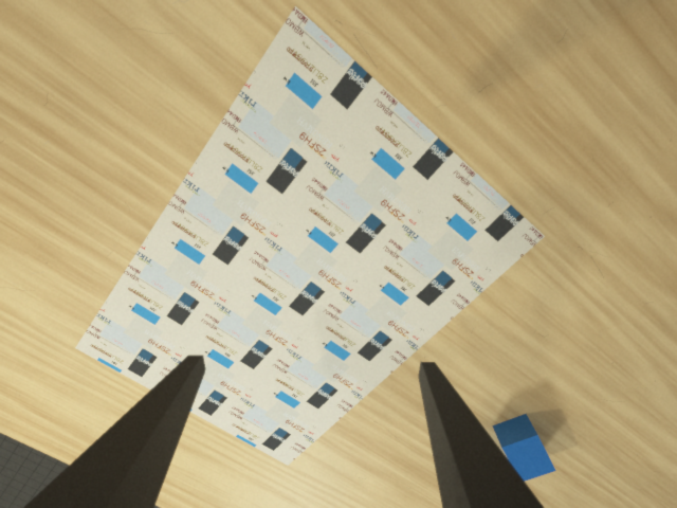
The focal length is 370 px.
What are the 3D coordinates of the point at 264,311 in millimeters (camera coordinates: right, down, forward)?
(-55, 43, 282)

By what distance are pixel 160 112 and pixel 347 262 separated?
151 millimetres

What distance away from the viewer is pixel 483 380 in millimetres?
305

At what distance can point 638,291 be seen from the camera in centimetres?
27.0

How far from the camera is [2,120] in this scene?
0.755ft

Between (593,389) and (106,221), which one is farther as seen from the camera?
(593,389)

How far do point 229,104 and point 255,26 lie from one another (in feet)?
0.145

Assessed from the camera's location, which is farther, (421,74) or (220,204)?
(220,204)

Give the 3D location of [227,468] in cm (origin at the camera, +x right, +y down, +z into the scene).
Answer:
(-10.4, 20.2, 35.4)

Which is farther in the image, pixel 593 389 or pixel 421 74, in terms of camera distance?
pixel 593 389

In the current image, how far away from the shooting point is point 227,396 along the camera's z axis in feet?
1.040

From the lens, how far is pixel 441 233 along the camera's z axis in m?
0.254

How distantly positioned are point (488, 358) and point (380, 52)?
9.19 inches

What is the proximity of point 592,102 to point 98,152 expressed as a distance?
0.302m

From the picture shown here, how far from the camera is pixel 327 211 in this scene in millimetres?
249

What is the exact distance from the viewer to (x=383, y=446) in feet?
1.108

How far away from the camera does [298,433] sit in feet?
1.092
